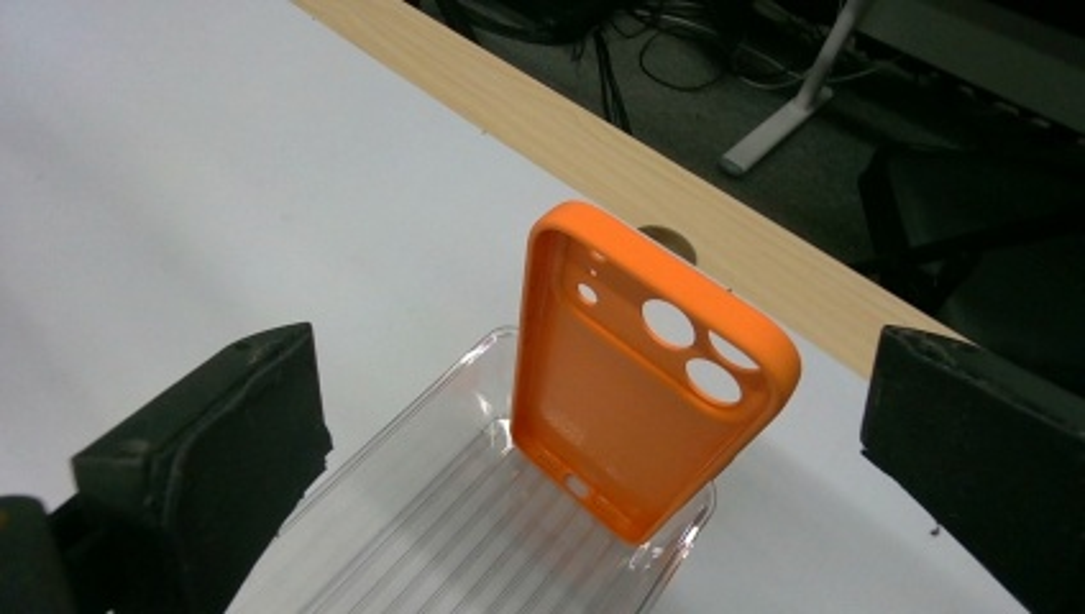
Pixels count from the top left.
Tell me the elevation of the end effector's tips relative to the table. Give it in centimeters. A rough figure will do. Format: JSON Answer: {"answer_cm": 16}
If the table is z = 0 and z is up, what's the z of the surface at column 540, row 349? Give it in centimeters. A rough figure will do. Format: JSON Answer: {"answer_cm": 8}
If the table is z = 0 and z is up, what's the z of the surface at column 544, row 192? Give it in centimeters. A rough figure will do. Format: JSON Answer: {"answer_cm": 0}
